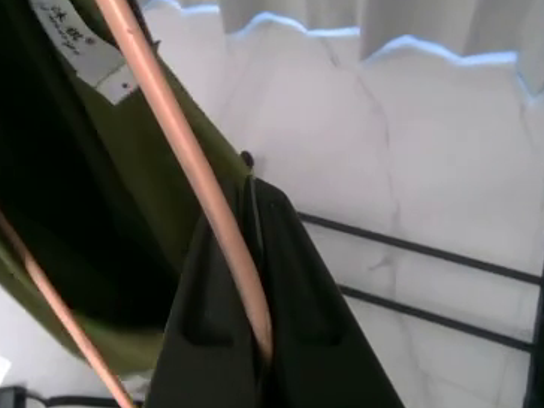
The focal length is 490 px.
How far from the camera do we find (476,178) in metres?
1.204

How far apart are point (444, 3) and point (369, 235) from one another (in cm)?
59.7

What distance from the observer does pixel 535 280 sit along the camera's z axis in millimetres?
1080

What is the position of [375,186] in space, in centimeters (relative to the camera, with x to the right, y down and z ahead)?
(24.4, -4.3, 122.0)

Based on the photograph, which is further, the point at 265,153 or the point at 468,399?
the point at 265,153

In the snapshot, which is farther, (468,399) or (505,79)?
(505,79)

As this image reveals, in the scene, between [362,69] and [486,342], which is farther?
[362,69]

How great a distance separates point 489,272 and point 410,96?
1.618 ft

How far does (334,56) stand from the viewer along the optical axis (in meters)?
1.414

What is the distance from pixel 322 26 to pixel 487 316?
885mm

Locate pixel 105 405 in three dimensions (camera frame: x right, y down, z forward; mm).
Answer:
(-373, 453, 1037)

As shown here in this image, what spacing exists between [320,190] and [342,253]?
0.173 m

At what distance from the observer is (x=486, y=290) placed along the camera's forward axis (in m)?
1.083

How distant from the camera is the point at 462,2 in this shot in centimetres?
121.7

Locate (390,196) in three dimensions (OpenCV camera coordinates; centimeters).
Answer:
(27.5, -1.8, 120.4)

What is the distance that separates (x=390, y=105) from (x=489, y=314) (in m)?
0.566

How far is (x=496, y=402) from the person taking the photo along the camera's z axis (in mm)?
987

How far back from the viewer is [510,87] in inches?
51.44

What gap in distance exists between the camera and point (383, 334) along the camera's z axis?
1.060 metres

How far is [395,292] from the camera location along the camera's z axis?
1.099m

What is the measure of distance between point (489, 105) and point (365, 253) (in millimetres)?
503
